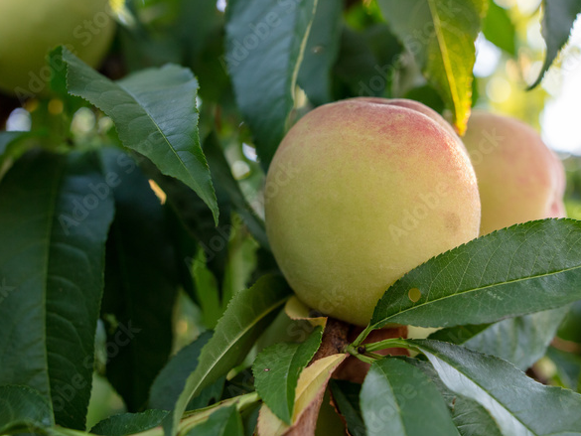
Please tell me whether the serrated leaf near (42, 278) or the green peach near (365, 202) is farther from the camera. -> the serrated leaf
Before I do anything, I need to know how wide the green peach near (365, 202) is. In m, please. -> 0.070 m
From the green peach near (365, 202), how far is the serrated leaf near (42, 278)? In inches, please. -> 4.9 in
